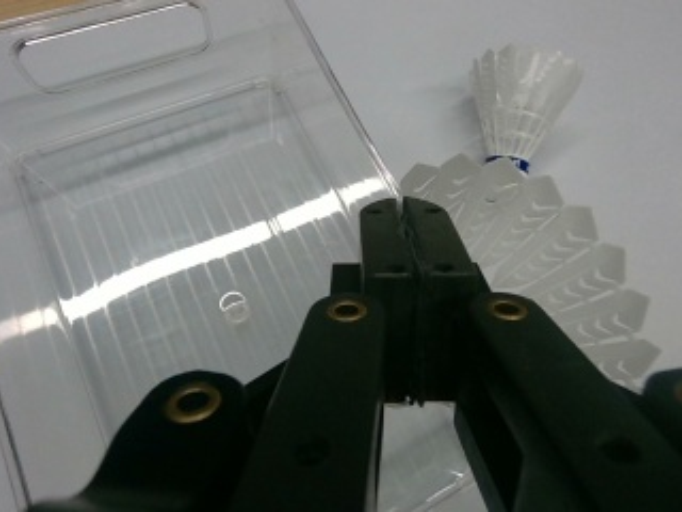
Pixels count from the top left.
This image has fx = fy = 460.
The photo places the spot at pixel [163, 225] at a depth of 25.0 centimetres.
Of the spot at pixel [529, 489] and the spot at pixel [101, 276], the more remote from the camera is the spot at pixel [101, 276].
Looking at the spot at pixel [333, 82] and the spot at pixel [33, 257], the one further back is the spot at pixel [333, 82].
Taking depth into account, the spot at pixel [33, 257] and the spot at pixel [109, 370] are 7.2 centimetres apart.
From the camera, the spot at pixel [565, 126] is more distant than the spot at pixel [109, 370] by 7.5 centimetres.
